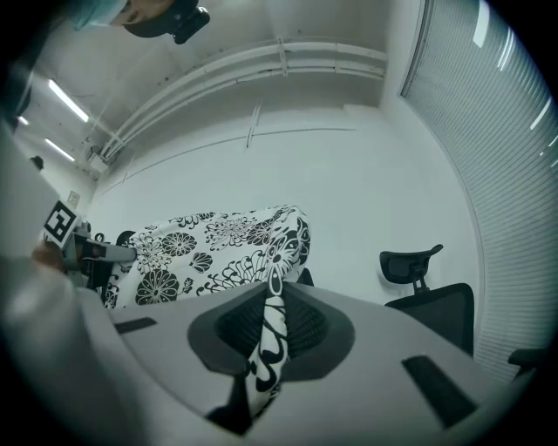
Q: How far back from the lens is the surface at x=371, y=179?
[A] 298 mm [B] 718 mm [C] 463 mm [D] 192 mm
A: A
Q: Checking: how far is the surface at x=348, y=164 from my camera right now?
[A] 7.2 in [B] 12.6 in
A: B
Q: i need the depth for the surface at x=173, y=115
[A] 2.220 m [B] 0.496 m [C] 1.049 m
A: B
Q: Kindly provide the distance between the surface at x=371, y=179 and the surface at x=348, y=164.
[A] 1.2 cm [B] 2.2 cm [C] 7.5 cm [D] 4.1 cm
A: C
